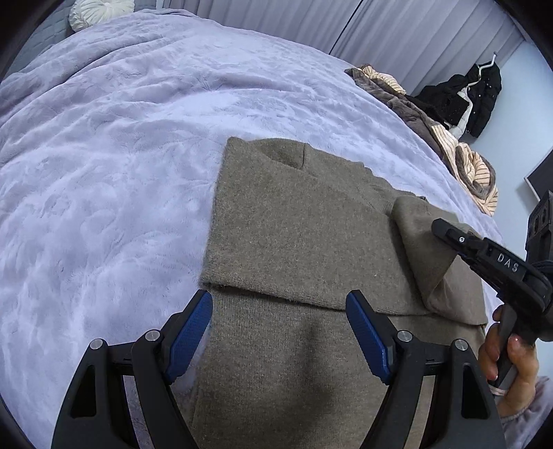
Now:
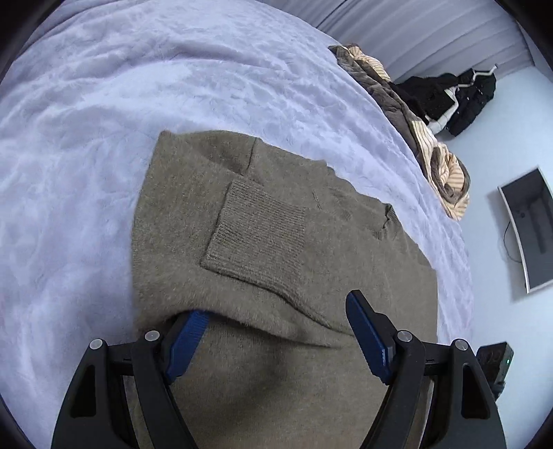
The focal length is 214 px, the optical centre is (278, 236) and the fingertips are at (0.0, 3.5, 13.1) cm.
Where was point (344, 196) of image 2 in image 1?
[383, 190]
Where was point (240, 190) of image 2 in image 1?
[300, 180]
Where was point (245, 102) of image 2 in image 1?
[289, 119]
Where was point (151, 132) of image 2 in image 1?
[218, 140]
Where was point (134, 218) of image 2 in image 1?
[215, 198]
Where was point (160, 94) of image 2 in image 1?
[218, 114]
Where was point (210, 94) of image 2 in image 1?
[259, 113]
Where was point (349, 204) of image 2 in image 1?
[388, 196]
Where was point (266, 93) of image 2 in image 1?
[304, 112]
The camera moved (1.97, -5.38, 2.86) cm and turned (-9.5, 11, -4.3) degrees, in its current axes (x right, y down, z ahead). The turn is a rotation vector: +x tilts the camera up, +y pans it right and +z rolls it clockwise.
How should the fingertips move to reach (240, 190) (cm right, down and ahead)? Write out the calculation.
Match in image 1: (300, 180)
Lens distortion: small
Without the rotation = (300, 180) rotated by (9.5, -11, 4.3) degrees = (265, 141)
Disparity in y = 141 − 190 = -49 px
Pixels from centre = 141 − 236 = -95 px
Depth = (focal length × move down − pixels from centre × move ahead) ÷ disparity = (214 × (-5.38) − (-95) × 2.86) ÷ (-49) = (-1151.32 − (-271.7)) ÷ (-49) = -879.62 ÷ (-49) = 18.0 cm
Right of the camera = (x − centre x) × depth ÷ focal length = (240 − 278) × 18.0 ÷ 214 = -3.2 cm
Down from the camera = (y − centre y) × depth ÷ focal length = (190 − 236) × 18.0 ÷ 214 = -3.9 cm
Offset = (right, down, depth) − fingertips = (-3.2, -3.9, 18.0) − (0.0, 3.5, 13.1) = (-3.2, -7.4, 4.9) cm
Would closing now pinch that exact spot? no
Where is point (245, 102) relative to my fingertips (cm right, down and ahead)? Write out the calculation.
Match in image 1: (289, 119)
Lens distortion: too large to triangulate
Depth ≈ 22.2 cm
Right of the camera ≈ -4.0 cm
Down from the camera ≈ -16.4 cm
Offset = (right, down, depth) − fingertips = (-4.0, -16.4, 22.2) − (0.0, 3.5, 13.1) = (-4.0, -19.9, 9.1) cm
Would closing now pinch that exact spot? no
